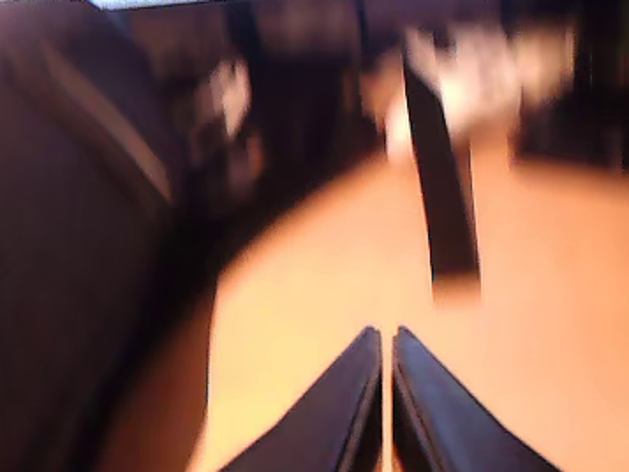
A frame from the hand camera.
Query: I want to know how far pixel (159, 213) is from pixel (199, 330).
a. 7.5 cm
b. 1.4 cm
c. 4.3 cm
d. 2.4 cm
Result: a.
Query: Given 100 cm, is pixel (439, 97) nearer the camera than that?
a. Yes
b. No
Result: a.
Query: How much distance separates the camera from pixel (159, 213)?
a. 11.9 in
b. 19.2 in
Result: b.
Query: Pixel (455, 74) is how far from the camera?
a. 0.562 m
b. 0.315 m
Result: a.
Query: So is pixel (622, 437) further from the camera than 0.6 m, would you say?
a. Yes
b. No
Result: b.
